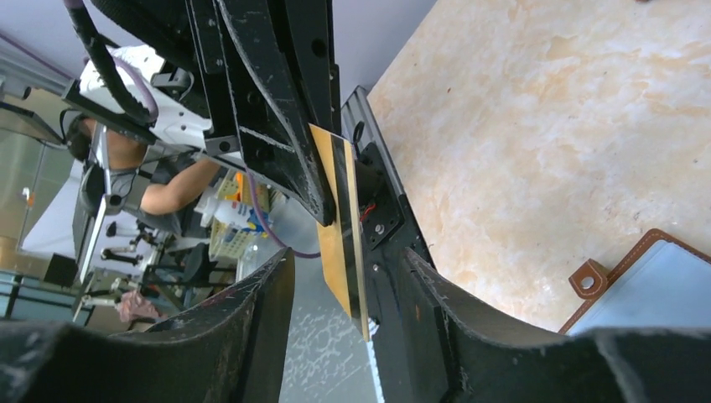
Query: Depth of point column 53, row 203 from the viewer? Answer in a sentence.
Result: That's 319.6 centimeters.
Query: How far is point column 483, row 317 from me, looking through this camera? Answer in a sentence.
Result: The depth is 8.0 centimeters.
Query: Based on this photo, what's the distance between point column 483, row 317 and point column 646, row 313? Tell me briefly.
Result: About 22.4 centimeters apart.
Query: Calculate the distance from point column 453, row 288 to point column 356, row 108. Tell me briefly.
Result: Looks like 68.4 centimeters.
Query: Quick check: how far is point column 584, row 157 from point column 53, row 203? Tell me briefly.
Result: About 409.0 centimeters, straight-line.
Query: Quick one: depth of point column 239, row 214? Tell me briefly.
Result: Maybe 84.3 centimeters.
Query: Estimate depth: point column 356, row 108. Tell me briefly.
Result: Looks like 74.7 centimeters.
